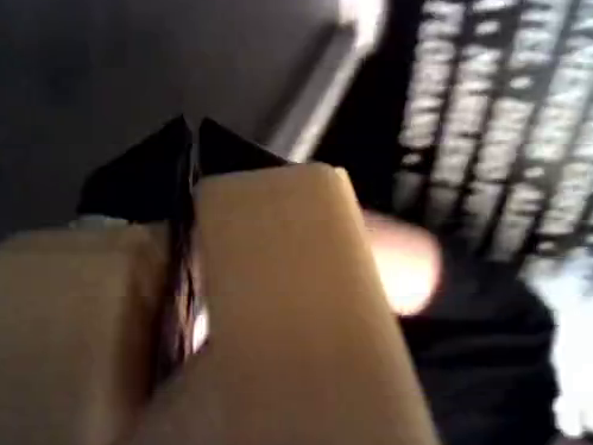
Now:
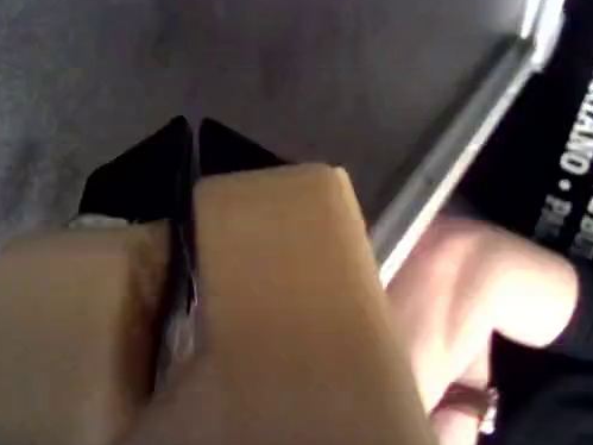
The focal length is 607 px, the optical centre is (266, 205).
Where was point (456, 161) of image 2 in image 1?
[298, 149]
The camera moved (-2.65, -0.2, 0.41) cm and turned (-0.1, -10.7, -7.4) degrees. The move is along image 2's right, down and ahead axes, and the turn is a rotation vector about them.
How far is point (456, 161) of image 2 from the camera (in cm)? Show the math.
Same point in image 1: (298, 149)
Lens distortion: small
Without the rotation = (298, 149) rotated by (0.1, 10.7, 7.4) degrees = (421, 158)
Parallax in x = 421 - 456 = -35 px
Pixels from centre = 421 - 266 = 155 px
Depth = (focal length · move right - pixels from centre · move ahead) / parallax = (607 · (-2.65) - 155 · 0.41) / (-35) = (-1608.55 - 63.55) / (-35) = -1672.1 / (-35) = 47.8 cm
